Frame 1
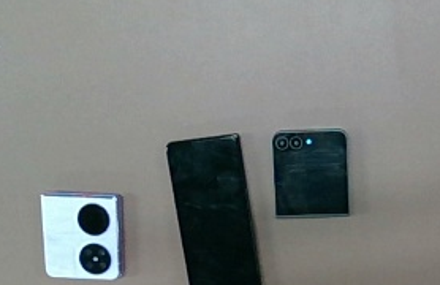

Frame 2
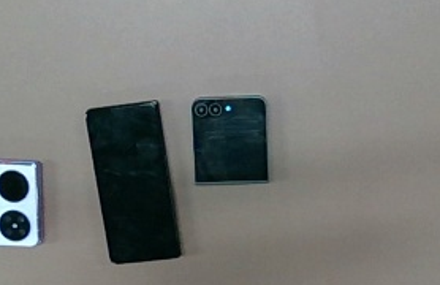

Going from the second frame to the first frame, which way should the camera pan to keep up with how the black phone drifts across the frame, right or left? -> right
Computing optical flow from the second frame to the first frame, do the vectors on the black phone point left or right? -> right
